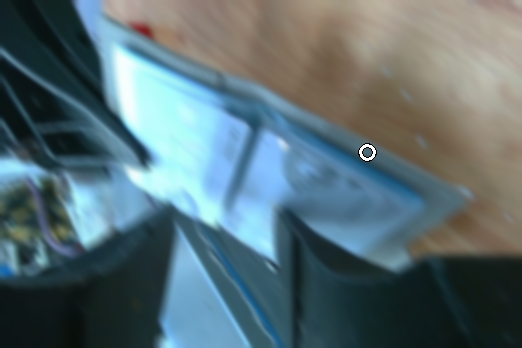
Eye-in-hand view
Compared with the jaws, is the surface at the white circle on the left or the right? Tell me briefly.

Right, that's it.

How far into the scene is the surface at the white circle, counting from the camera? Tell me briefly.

Its depth is about 111 millimetres.

